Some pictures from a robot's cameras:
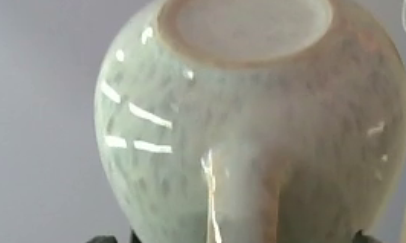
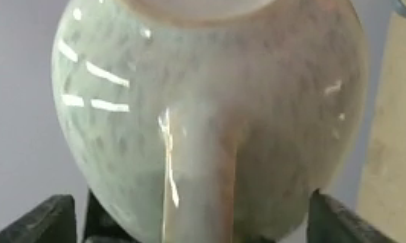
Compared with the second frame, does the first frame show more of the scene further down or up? up
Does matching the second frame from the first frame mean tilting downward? yes
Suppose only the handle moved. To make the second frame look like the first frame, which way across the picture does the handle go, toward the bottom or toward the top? toward the bottom
